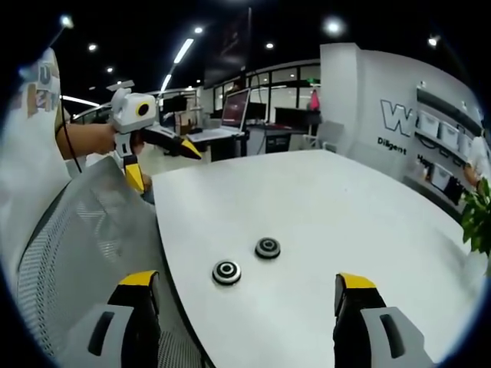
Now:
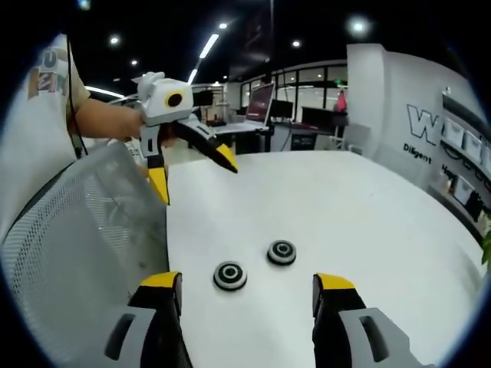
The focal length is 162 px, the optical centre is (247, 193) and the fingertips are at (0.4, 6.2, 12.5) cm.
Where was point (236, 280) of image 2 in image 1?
[232, 275]
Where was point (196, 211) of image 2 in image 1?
[184, 216]
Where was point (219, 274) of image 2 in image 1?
[217, 270]
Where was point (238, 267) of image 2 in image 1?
[233, 264]
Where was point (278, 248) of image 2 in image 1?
[264, 244]
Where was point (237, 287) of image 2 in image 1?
[233, 281]
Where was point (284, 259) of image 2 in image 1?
[270, 253]
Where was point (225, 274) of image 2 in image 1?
[222, 271]
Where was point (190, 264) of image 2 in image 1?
[187, 263]
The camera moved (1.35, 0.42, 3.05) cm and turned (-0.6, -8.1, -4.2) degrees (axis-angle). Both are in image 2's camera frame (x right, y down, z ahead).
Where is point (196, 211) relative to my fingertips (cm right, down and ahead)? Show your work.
In image 1: (184, 216)
Lens distortion: too large to triangulate
Depth by eye ~ 33.1 cm
Right of the camera ~ -11.0 cm
Down from the camera ~ 3.7 cm
From the fingertips = (right, down, depth) - fingertips = (-11.0, 3.7, 33.1) - (0.4, 6.2, 12.5) = (-11.4, -2.5, 20.6) cm
Between the fingers? no
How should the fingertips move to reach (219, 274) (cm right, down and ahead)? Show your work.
In image 1: (217, 270)
Lens distortion: too large to triangulate
Depth by eye ~ 18.9 cm
Right of the camera ~ -3.7 cm
Down from the camera ~ 10.4 cm
From the fingertips = (right, down, depth) - fingertips = (-3.7, 10.4, 18.9) - (0.4, 6.2, 12.5) = (-4.1, 4.2, 6.4) cm
Between the fingers? no
